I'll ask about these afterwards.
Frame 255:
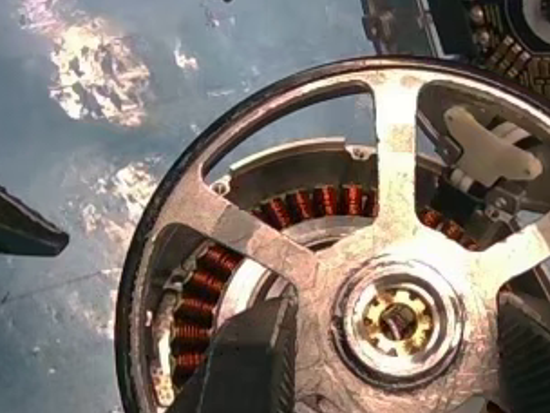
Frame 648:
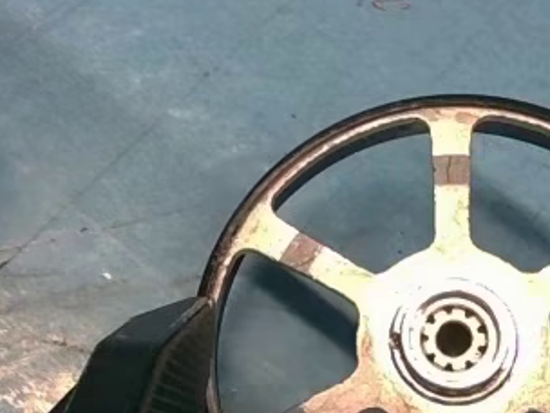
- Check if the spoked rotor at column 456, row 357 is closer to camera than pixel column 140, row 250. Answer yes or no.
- Yes
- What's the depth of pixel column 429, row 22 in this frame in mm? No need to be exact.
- ~171 mm
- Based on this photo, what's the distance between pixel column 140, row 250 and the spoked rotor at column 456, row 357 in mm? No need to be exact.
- ~65 mm
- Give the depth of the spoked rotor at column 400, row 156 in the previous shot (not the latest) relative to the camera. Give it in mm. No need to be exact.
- ~103 mm
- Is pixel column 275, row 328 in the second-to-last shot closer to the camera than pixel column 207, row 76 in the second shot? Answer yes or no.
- Yes
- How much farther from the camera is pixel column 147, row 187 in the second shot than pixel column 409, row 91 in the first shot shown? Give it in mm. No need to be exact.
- 38 mm
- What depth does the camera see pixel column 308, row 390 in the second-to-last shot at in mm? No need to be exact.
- ~97 mm
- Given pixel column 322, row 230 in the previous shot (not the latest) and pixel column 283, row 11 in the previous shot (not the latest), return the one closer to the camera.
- Pixel column 322, row 230 in the previous shot (not the latest)
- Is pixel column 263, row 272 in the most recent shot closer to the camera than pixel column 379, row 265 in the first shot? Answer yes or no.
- No
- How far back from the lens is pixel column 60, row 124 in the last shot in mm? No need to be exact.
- ~150 mm
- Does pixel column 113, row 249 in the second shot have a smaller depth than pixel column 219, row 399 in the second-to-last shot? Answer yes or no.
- No
